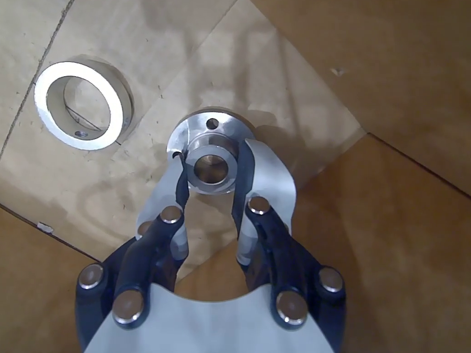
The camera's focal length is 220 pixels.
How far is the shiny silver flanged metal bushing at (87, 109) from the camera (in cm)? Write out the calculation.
Real size ≈ 5.4 cm
Edges: (55, 63), (111, 143)
Size in the image = √((111 - 55)² + (143 - 63)²) = 98 px
Depth = focal length × real size / size in the image = 220 × 5.4 / 98 = 12.1 cm
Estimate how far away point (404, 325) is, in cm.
7.4
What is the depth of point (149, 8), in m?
0.117
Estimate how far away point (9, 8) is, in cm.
11.2
